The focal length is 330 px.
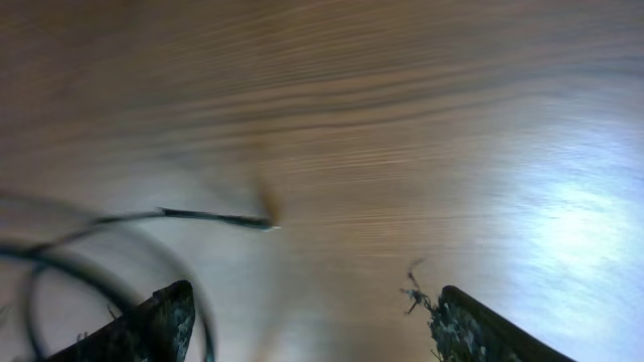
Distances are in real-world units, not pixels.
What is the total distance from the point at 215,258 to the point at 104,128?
0.137 m

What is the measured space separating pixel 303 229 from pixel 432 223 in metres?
0.093

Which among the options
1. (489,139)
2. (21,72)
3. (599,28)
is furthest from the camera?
(21,72)

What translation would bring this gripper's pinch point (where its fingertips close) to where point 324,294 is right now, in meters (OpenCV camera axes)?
(0.005, 0.063, 0.184)

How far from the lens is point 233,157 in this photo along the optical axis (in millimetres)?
230

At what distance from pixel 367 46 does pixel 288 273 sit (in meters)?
0.189

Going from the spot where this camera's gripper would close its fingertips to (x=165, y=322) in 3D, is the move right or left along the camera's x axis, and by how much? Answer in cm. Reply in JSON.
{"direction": "left", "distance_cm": 3.6}

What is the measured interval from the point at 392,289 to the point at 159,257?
21.5 cm

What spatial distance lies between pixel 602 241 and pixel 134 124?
320 mm

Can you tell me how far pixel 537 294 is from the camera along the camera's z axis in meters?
0.229

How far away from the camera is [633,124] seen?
16.4 centimetres

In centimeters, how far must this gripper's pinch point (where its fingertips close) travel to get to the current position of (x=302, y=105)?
13.2

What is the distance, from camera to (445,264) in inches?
9.23

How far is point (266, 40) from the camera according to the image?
185 mm

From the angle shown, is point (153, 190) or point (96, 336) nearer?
point (96, 336)

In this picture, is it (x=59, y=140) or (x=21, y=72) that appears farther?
(x=59, y=140)

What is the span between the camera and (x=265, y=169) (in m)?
0.229

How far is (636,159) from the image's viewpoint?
172 millimetres

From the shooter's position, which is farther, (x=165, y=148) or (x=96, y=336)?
(x=165, y=148)

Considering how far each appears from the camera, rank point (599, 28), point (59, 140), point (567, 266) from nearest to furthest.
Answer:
point (599, 28)
point (567, 266)
point (59, 140)

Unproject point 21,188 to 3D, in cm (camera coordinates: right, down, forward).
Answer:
(-28.0, 0.8, 30.4)

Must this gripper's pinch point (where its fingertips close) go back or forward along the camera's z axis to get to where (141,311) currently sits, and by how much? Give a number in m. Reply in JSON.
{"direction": "back", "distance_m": 0.023}

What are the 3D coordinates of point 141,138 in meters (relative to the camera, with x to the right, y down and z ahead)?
(-0.132, -0.031, 0.240)

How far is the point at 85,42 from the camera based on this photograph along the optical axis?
0.697 feet

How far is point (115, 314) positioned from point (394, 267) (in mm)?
339

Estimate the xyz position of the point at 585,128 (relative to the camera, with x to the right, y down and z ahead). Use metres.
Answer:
(0.140, -0.027, 0.170)

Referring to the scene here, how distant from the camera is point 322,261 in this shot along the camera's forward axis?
0.858 ft
